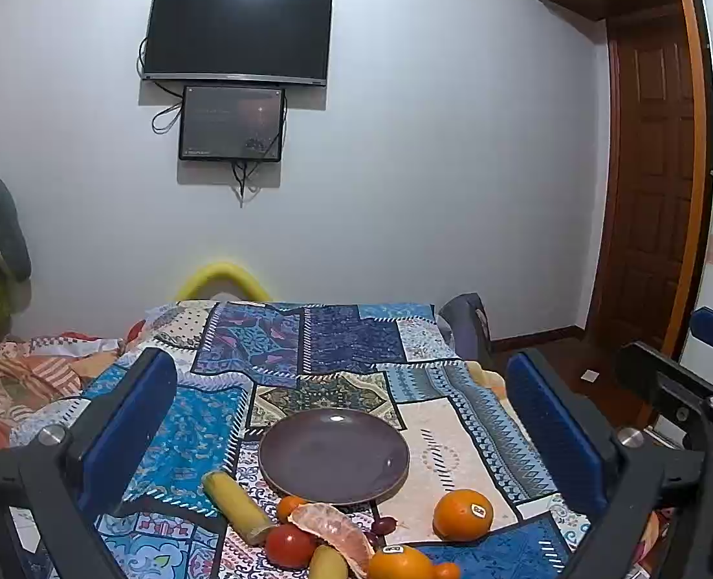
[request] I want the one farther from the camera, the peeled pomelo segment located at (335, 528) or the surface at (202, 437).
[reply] The surface at (202, 437) is the more distant one.
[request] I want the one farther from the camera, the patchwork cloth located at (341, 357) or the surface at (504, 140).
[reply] The surface at (504, 140) is the more distant one.
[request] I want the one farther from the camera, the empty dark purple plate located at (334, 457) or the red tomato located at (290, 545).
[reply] The empty dark purple plate is the more distant one.
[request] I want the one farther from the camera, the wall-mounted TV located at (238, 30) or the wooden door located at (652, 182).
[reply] The wooden door is the more distant one.
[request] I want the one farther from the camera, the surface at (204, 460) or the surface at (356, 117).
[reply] The surface at (356, 117) is the more distant one.
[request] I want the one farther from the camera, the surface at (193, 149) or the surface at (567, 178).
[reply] The surface at (567, 178) is the more distant one.
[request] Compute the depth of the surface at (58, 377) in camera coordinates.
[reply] Somewhere near 75 cm.
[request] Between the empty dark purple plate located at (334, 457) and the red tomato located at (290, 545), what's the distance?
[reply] Somewhere around 18 cm.
